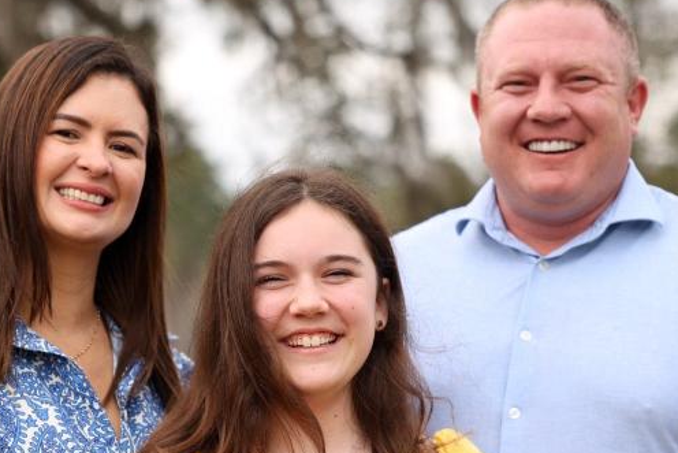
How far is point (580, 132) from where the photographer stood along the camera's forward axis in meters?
3.11

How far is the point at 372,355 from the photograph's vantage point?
2.87m

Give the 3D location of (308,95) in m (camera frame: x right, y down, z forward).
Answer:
(-0.30, -1.27, 16.05)

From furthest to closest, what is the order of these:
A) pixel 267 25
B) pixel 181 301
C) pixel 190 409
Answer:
1. pixel 267 25
2. pixel 181 301
3. pixel 190 409

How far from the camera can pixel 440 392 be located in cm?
310

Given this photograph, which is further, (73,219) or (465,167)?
(465,167)

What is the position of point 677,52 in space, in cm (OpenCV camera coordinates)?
(339, -174, 1685)

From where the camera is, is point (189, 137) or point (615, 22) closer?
point (615, 22)

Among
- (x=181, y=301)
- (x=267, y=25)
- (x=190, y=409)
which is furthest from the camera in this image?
(x=267, y=25)

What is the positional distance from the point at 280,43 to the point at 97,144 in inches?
511

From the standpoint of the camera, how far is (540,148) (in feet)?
10.3

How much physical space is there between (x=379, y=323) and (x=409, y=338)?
0.28 ft

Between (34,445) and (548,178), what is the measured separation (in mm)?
1064

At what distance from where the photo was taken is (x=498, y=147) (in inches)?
124

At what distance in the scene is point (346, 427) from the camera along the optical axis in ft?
9.13

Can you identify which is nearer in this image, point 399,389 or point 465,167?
point 399,389

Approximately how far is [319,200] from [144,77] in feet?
1.72

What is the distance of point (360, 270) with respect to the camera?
276 centimetres

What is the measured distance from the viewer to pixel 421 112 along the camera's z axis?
1579 centimetres

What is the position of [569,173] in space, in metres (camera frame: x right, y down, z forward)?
(0.43, -0.10, 3.10)

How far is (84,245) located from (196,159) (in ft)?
40.2

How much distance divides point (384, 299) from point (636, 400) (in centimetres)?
48

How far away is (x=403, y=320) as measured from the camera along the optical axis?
2906mm
